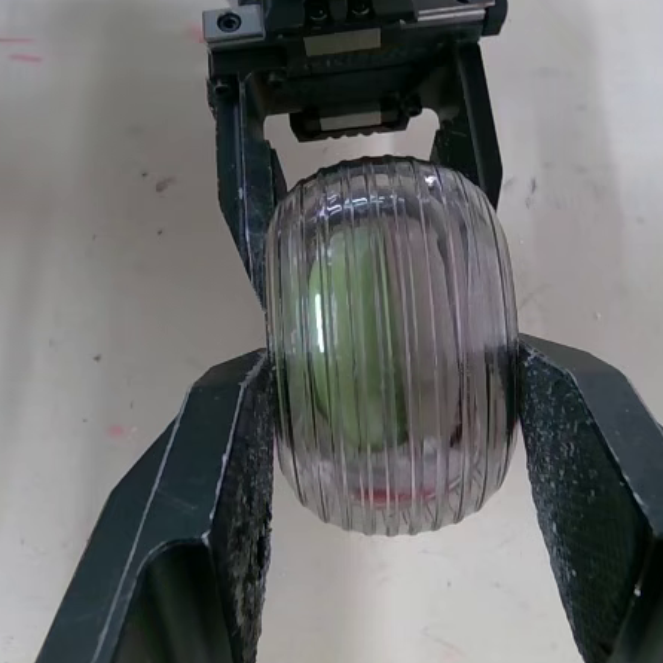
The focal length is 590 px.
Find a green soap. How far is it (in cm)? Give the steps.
Location: (353, 336)
Endpoints: (346, 228), (362, 448)
Apparent size = √((362 − 346)² + (448 − 228)²) = 221 px
True size ≈ 3.5 cm
Depth = focal length × true size / apparent size = 590 × 3.5 / 221 = 9.3 cm
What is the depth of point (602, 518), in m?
0.066
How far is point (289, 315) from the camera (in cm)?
9.8
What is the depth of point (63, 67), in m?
0.262
